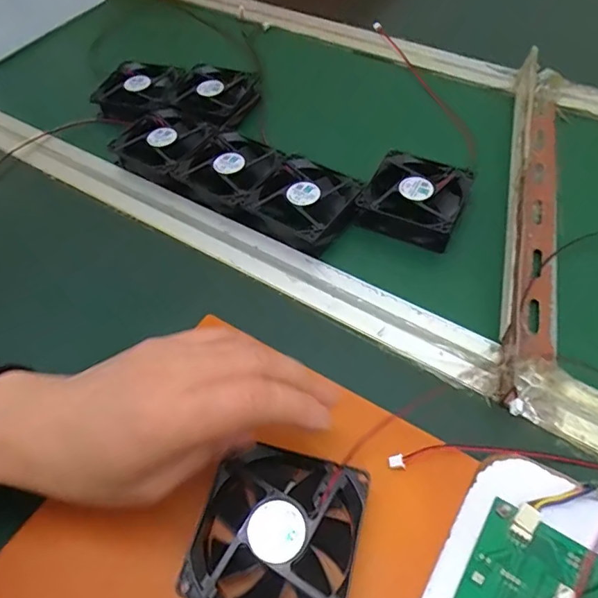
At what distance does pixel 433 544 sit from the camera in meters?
0.267

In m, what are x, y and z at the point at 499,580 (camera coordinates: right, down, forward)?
(0.103, 0.144, 0.255)

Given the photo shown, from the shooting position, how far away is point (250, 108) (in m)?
0.525

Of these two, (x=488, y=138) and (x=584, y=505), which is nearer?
(x=584, y=505)

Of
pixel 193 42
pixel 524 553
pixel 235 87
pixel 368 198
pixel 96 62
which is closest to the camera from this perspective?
pixel 524 553

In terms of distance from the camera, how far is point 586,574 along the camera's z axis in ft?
0.825

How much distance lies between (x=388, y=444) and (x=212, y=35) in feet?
2.562

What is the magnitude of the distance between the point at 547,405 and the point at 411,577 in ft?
0.468

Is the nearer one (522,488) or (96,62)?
(522,488)

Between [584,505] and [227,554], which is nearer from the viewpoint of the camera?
[227,554]

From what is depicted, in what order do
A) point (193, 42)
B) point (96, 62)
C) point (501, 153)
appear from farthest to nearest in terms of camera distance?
1. point (193, 42)
2. point (96, 62)
3. point (501, 153)

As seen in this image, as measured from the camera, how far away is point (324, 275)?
398mm

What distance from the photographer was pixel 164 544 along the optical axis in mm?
269

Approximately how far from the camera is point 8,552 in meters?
0.269

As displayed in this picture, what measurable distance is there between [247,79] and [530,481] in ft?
1.511

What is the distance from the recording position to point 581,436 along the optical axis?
31.4 cm

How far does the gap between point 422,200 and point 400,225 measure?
3.1 cm

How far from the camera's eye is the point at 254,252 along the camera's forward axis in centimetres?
41.5

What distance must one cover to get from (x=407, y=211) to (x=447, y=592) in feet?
0.895

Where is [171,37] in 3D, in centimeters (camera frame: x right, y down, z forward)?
(-19.8, -40.4, 76.0)

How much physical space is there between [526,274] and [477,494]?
18.1cm

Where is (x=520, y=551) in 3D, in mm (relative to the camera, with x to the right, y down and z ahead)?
(116, 132, 260)

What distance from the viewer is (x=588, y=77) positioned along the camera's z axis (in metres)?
0.908
